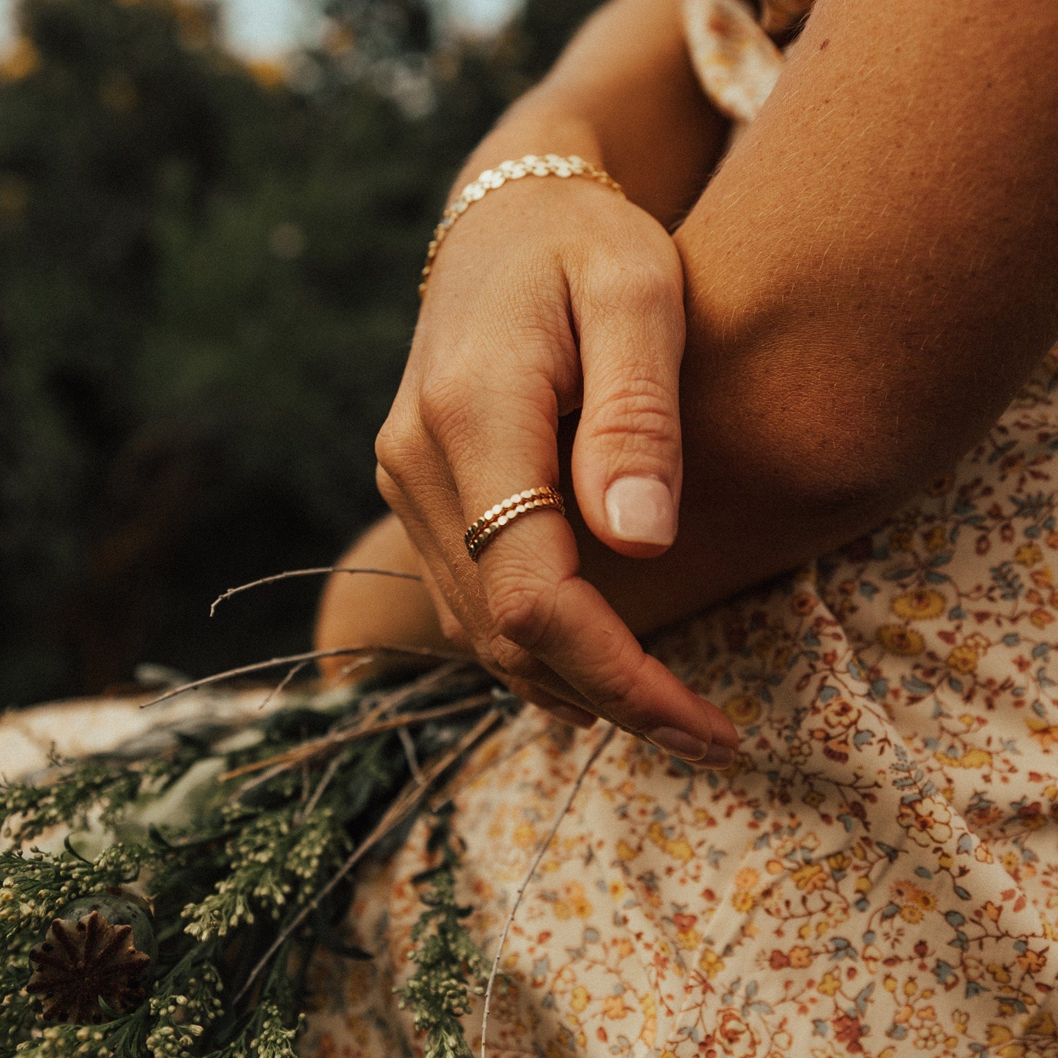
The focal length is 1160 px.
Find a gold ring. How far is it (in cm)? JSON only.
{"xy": [510, 514], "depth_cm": 19.5}
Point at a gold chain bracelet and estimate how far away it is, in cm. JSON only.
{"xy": [499, 180], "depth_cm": 25.1}
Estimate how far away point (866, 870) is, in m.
0.231
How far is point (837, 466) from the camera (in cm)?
21.0
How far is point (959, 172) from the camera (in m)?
0.190
